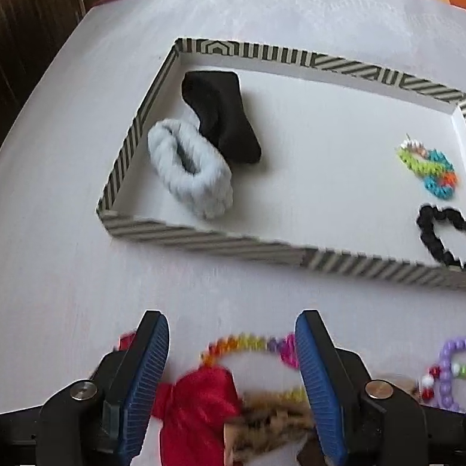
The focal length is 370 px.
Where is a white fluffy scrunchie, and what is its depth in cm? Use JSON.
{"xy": [204, 187], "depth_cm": 24.3}
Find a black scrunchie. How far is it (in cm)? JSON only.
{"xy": [430, 214], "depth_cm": 27.7}
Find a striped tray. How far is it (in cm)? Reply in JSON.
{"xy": [124, 219], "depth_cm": 24.6}
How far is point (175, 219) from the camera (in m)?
0.282
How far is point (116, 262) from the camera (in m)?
0.263
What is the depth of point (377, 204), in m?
0.296
